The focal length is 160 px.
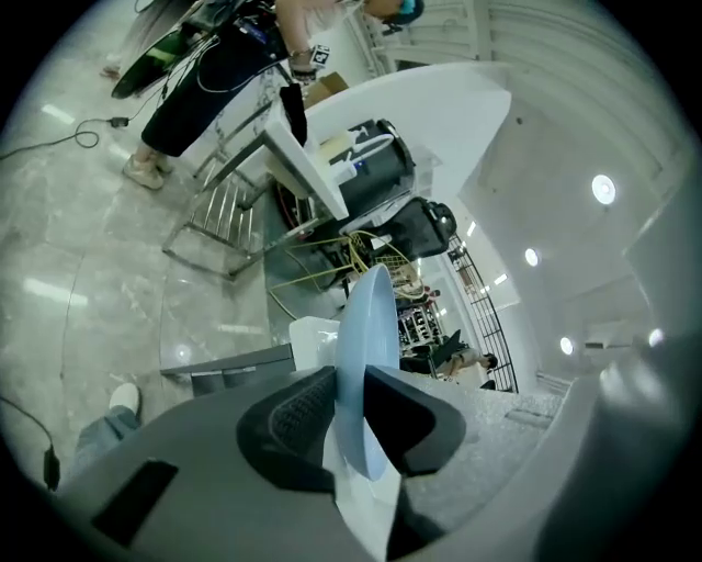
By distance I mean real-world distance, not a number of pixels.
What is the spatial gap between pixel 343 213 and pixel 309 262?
2.304ft

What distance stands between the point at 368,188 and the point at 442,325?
17.716ft

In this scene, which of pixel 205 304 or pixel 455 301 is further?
pixel 455 301

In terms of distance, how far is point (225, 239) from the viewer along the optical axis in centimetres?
67.5

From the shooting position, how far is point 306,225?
0.732 meters

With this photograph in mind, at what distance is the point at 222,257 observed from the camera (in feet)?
2.623

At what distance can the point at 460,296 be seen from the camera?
485.2cm

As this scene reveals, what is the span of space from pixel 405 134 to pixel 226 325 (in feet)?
9.135

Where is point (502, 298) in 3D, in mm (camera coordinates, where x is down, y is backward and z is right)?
(509, -4409, 5188)

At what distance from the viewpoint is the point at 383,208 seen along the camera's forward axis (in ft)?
4.466

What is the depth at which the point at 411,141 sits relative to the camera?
6.044 ft

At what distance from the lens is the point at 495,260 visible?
15.319 feet

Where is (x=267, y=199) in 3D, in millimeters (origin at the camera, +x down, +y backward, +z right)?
(-599, -1043, -585)

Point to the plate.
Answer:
(368, 329)

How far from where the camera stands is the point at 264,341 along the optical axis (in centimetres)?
76.7

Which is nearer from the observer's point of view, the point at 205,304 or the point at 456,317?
the point at 205,304

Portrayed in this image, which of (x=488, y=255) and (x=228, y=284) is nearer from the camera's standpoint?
(x=228, y=284)

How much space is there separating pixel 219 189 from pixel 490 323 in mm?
6738
